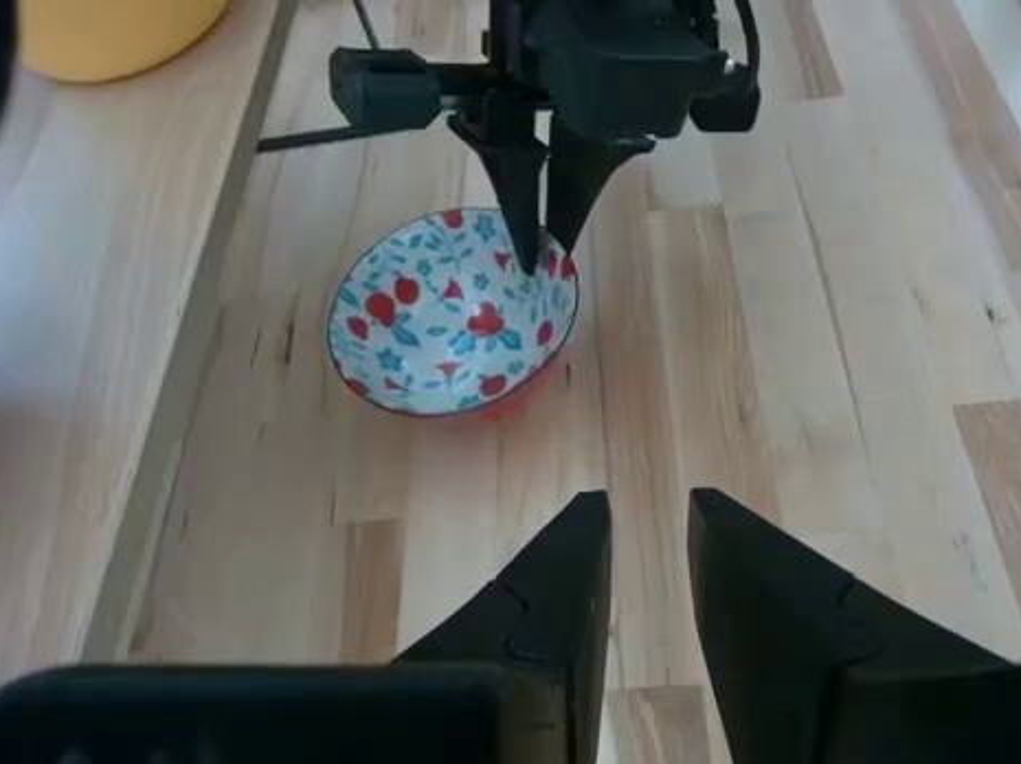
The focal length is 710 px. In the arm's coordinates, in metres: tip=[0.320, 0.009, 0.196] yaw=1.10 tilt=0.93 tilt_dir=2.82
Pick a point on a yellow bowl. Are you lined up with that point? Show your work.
Yellow bowl: at (88, 40)
Going straight down, the gripper lands at: (715, 725)
Offset right in the image ≈ -0.219 m
Offset up in the image ≈ 0.231 m
Image right, in the arm's axes = (cos(yaw), sin(yaw)) = (cos(1.10), sin(1.10)) = (0.454, 0.891)
Image up, in the arm's axes = (-sin(yaw), cos(yaw)) = (-0.891, 0.454)
Move = offset right × image right + offset up × image up = -0.219 × (0.454, 0.891) + 0.231 × (-0.891, 0.454) = (-0.305, -0.090) m
Goal = tip + move = (0.320, 0.009) + (-0.305, -0.090) = (0.015, -0.081) m
Length of the move = √((-0.305)² + (-0.090)²) = 0.318 m
Lined up (within 0.02 m)? 0.318 ≥ 0.02, so no
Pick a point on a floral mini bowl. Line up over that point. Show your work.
Floral mini bowl: at (449, 328)
Going straight down, the gripper lands at: (715, 725)
Offset right in the image ≈ -0.122 m
Offset up in the image ≈ 0.196 m
Image right, in the arm's axes = (cos(yaw), sin(yaw)) = (cos(1.10), sin(1.10)) = (0.454, 0.891)
Image up, in the arm's axes = (-sin(yaw), cos(yaw)) = (-0.891, 0.454)
Move = offset right × image right + offset up × image up = -0.122 × (0.454, 0.891) + 0.196 × (-0.891, 0.454) = (-0.230, -0.020) m
Goal = tip + move = (0.320, 0.009) + (-0.230, -0.020) = (0.090, -0.011) m
Length of the move = √((-0.230)² + (-0.020)²) = 0.231 m
Lined up to begin with (within 0.02 m)? 0.231 ≥ 0.02, so no
